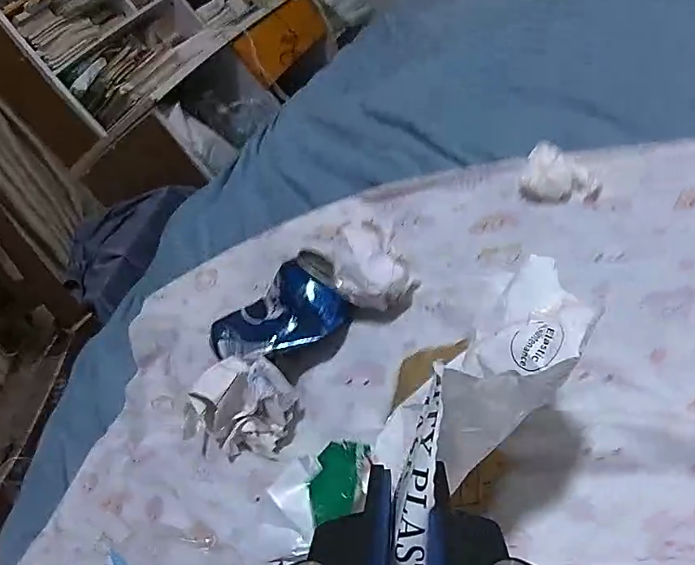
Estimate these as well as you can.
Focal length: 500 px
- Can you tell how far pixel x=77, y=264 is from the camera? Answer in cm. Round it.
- It's 111 cm away.
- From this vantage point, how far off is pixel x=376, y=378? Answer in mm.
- Looks like 287 mm.
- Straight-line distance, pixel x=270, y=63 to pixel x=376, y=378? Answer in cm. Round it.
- Estimated: 130 cm.
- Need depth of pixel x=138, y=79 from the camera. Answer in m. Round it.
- It's roughly 1.10 m from the lens.
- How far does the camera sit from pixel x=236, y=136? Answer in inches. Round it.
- About 52 in from the camera.
